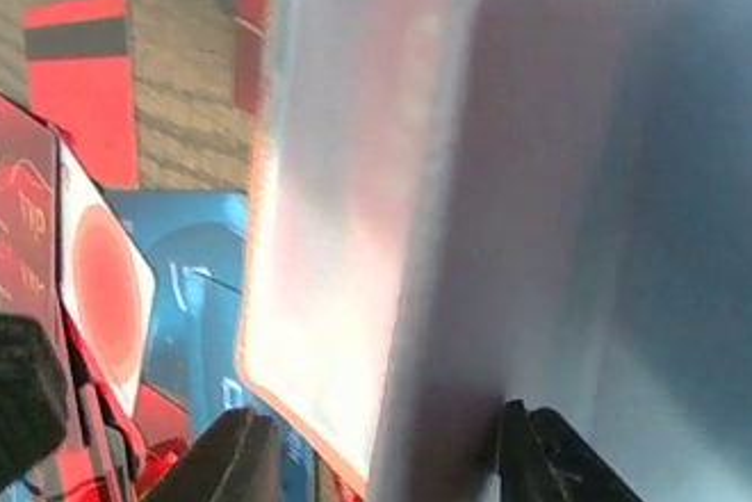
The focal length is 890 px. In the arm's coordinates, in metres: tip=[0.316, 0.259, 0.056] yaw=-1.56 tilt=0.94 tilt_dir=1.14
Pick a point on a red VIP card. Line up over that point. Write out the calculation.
Red VIP card: pixel (76, 42)
Spot straight below the gripper: (450, 438)
Gap right in the picture ≈ -0.198 m
Gap up in the picture ≈ 0.049 m
Picture right, in the arm's axes = (cos(yaw), sin(yaw)) = (cos(-1.56), sin(-1.56)) = (0.011, -1.000)
Picture up, in the arm's axes = (-sin(yaw), cos(yaw)) = (1.000, 0.011)
Move = gap right × picture right + gap up × picture up = -0.198 × (0.011, -1.000) + 0.049 × (1.000, 0.011) = (0.047, 0.199) m
Goal = tip + move = (0.316, 0.259) + (0.047, 0.199) = (0.363, 0.458) m
Distance to move = √(0.047² + 0.199²) = 0.204 m
Already lined up (within 0.02 m)? 0.204 ≥ 0.02, so no
